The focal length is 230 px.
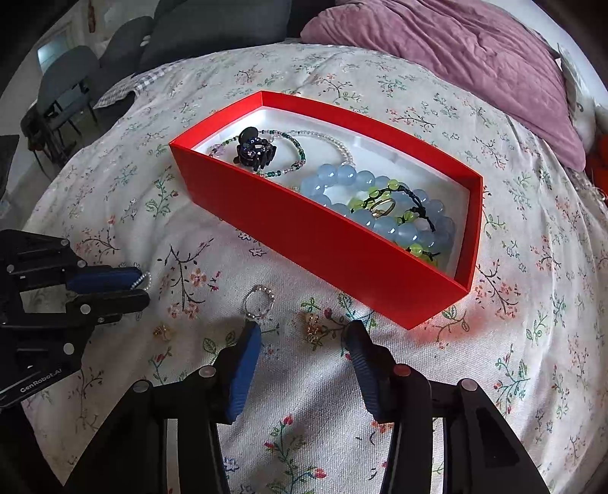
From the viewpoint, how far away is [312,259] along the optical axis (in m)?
0.123

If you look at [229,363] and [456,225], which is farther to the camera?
[456,225]

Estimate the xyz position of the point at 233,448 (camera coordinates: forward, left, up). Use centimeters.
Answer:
(9.0, 3.7, -9.4)

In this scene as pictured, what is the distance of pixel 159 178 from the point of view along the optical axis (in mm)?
169

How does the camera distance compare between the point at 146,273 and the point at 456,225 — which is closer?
the point at 456,225

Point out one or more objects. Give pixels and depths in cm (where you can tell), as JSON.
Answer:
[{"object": "blue bead bracelet", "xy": [342, 178]}, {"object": "green bead bracelet", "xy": [395, 189]}, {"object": "purple blanket", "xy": [456, 57]}, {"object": "gold earring", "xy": [313, 326], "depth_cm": 12.1}, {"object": "red box", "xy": [323, 243], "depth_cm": 10.6}, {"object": "beaded ring", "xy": [258, 301]}]

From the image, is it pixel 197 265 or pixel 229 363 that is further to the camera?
pixel 197 265

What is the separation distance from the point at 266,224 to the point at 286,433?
0.358ft

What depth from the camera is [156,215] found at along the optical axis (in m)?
0.155

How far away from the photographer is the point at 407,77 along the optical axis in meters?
0.241

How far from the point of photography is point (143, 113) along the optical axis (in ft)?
1.000

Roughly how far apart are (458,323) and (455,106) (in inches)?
11.92

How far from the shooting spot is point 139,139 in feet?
0.721

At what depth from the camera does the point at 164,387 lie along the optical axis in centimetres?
6.6

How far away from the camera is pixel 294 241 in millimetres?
119

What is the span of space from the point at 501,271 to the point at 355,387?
0.144 meters

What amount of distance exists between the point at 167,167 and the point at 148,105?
1.175 ft

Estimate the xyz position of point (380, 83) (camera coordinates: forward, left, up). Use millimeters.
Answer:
(234, -102, 250)
